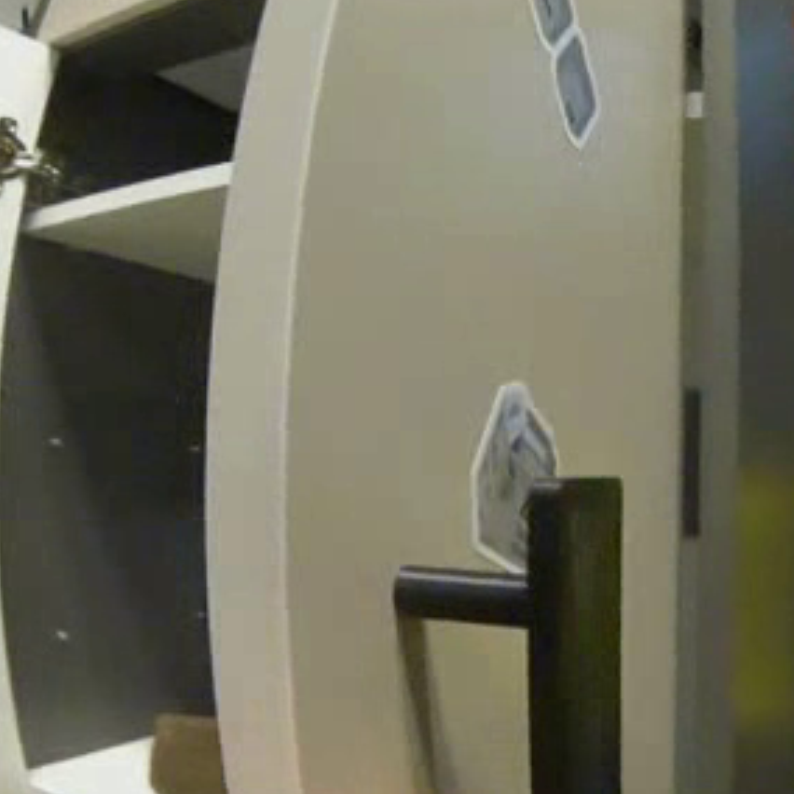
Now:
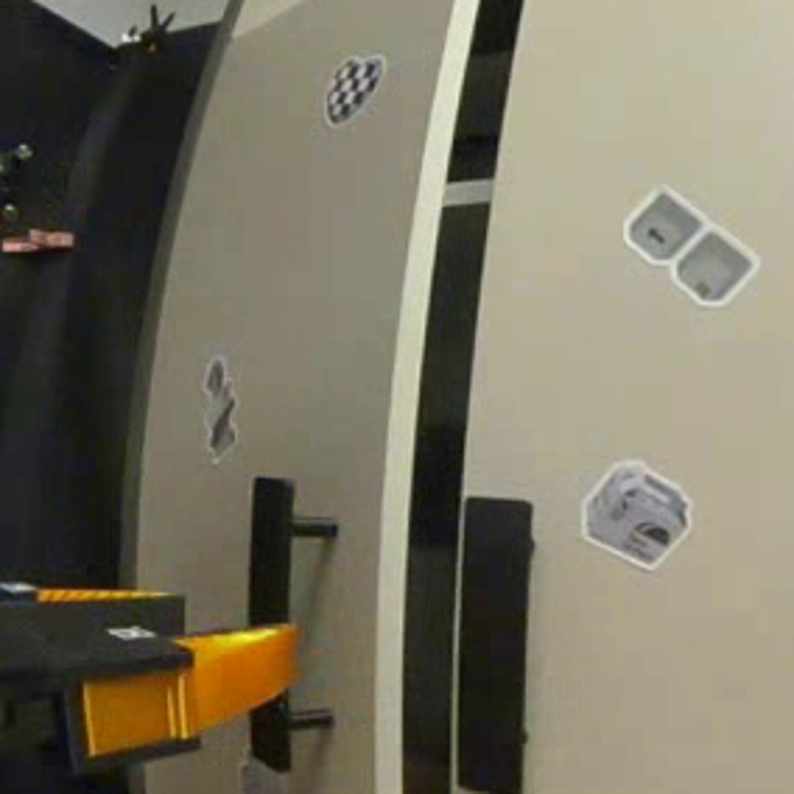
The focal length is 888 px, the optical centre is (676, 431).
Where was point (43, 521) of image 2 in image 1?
out of view
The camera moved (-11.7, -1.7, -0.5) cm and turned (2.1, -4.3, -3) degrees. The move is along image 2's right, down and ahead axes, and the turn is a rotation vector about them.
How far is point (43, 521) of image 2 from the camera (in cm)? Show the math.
Same point in image 1: out of view, so can't triangulate
Estimated depth ≈ 97.8 cm
